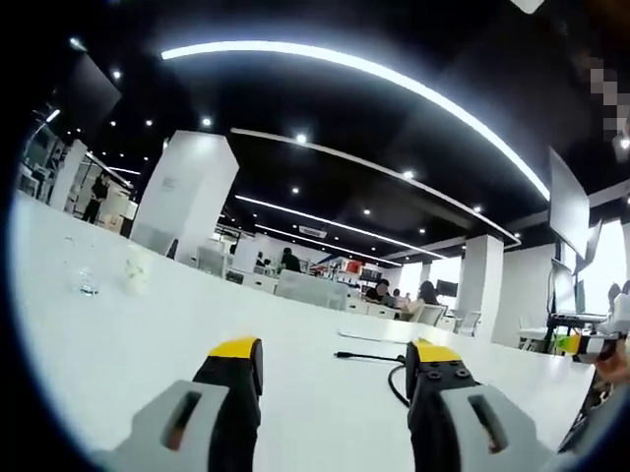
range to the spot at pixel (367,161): 2876 mm
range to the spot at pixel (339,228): 5443 mm
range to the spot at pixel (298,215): 5468 mm
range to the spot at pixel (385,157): 3023 mm
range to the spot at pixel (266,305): 738 mm
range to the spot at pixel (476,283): 3600 mm
